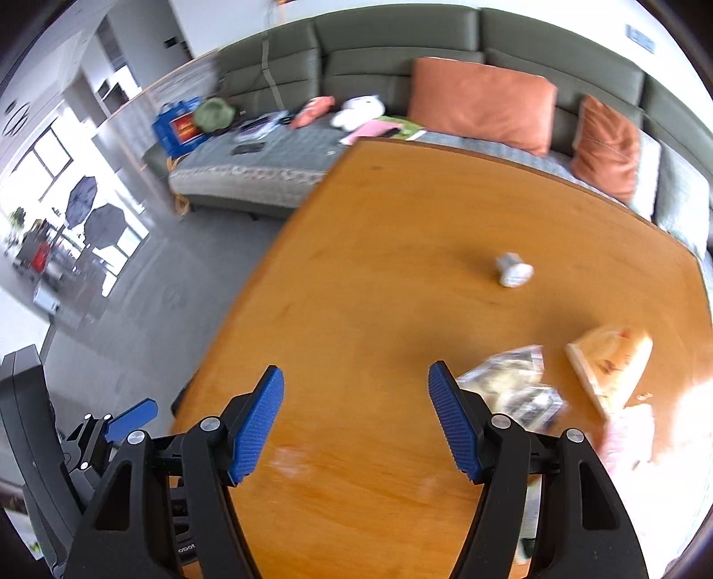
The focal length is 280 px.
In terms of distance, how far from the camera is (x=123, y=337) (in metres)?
1.247

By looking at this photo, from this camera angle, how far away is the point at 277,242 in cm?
34.2

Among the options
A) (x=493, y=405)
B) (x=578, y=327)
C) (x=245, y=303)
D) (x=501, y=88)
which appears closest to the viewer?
(x=493, y=405)

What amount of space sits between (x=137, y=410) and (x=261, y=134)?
1297 mm

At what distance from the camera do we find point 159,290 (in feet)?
4.434

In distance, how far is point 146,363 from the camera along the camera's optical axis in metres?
1.120

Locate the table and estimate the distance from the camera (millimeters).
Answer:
(379, 249), 309 millimeters

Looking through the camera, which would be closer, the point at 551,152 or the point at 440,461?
the point at 440,461

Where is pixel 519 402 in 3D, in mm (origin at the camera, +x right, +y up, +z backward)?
(133, -83, -184)

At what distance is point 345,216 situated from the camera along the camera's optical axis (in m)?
0.342

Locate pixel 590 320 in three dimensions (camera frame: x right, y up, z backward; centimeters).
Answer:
(26.1, -2.2, -22.2)

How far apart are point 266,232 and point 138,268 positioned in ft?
3.759

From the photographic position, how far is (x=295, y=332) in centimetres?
27.6

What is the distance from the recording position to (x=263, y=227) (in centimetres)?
138.6

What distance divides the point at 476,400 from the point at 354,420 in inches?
6.48

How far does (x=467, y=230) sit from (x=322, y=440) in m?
0.278

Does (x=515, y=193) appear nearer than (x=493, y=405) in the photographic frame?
No

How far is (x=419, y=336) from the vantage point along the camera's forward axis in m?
0.254
